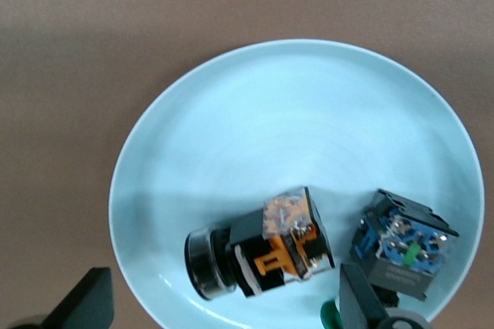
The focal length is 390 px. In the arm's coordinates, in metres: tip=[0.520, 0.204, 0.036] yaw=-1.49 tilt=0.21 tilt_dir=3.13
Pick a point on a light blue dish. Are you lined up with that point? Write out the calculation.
Light blue dish: at (270, 118)
Going straight down, the gripper lands at: (230, 256)
Offset right in the picture: about 0.019 m
Offset up in the picture: about 0.055 m
Picture right, in the arm's axes = (cos(yaw), sin(yaw)) = (cos(-1.49), sin(-1.49)) = (0.081, -0.997)
Picture up, in the arm's axes = (-sin(yaw), cos(yaw)) = (0.997, 0.081)
Move = offset right * picture right + offset up * picture up = 0.019 * (0.081, -0.997) + 0.055 * (0.997, 0.081) = (0.056, -0.014) m
Target = tip + move = (0.520, 0.204) + (0.056, -0.014) = (0.576, 0.190) m
Distance to move = sqrt(0.056^2 + (-0.014)^2) = 0.058 m
Lined up (within 0.02 m)? 0.058 >= 0.02, so no
